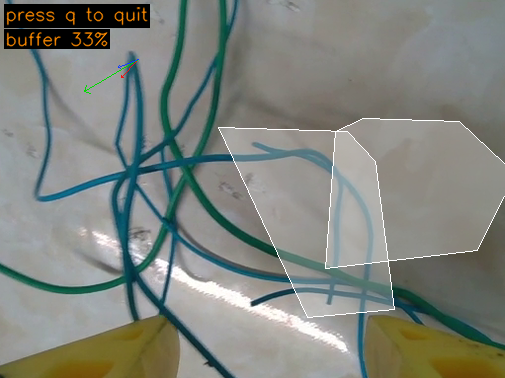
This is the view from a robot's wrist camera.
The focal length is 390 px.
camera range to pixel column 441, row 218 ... 13.9 cm.
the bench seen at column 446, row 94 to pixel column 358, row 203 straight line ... 5.0 cm.
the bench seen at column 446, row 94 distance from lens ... 13.6 cm.
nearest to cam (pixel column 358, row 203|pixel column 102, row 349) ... Pixel column 102, row 349.
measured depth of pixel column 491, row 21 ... 13.1 cm.
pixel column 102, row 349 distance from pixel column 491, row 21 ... 15.4 cm.
